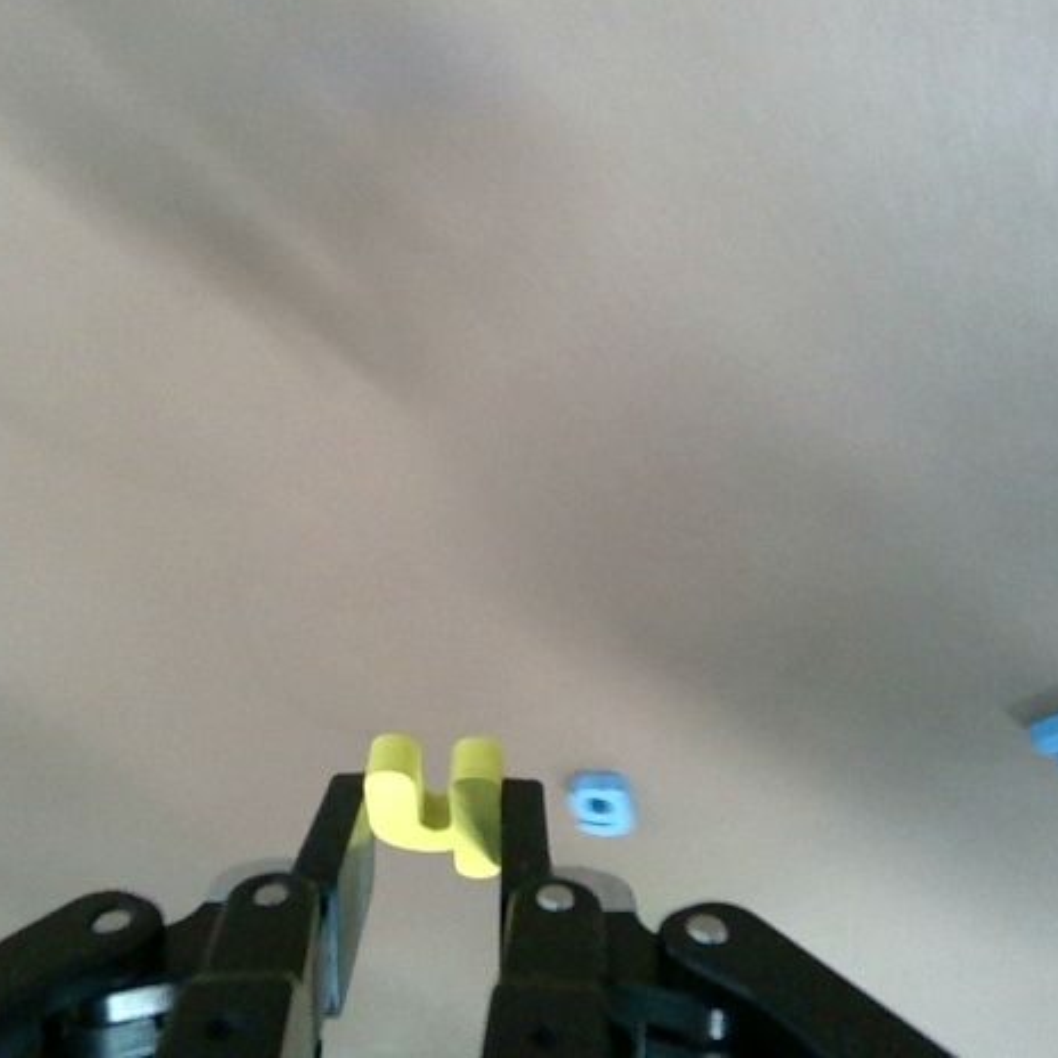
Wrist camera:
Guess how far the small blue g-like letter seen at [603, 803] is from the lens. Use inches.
15 in.

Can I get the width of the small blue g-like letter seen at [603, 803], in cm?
3 cm.

